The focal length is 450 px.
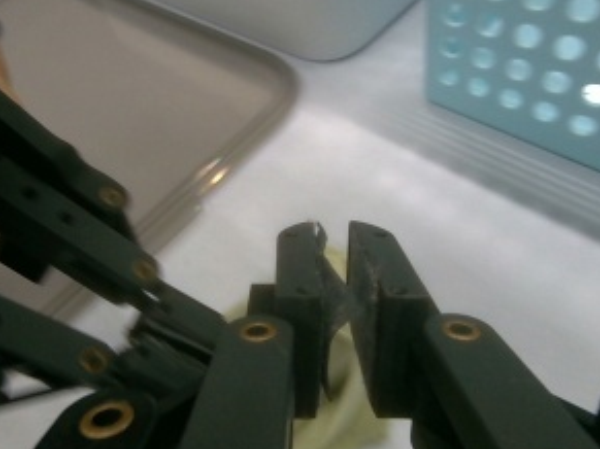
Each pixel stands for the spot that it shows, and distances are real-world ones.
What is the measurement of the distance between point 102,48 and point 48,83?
43mm

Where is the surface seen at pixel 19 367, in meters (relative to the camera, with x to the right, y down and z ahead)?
(-0.063, 0.032, 0.098)

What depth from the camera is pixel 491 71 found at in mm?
188

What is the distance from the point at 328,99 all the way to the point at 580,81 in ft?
0.387

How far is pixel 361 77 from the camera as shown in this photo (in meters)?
0.249

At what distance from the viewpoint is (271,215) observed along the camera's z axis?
20.9 centimetres

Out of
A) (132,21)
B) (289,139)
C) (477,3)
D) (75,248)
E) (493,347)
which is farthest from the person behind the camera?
(132,21)

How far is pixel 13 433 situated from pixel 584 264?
9.08 inches

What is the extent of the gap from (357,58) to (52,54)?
0.218 m

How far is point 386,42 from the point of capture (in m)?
0.262

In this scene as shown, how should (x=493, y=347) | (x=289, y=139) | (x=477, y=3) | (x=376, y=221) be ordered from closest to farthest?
(x=493, y=347) → (x=477, y=3) → (x=376, y=221) → (x=289, y=139)

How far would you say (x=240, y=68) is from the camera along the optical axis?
0.269m

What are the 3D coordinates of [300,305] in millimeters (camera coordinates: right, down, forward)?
(0, 13, 69)

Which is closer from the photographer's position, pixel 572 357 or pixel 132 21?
pixel 572 357

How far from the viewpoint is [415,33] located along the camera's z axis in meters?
0.261

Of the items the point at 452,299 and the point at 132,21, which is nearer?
the point at 452,299

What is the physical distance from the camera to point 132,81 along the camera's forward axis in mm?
282

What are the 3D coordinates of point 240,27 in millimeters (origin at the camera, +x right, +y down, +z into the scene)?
(-37, -123, 279)

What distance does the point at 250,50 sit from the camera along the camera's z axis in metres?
0.273

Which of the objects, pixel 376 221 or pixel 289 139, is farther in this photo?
pixel 289 139

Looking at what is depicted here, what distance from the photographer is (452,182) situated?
202mm

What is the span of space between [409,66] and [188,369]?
7.90 inches

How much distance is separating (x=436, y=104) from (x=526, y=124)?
0.046m
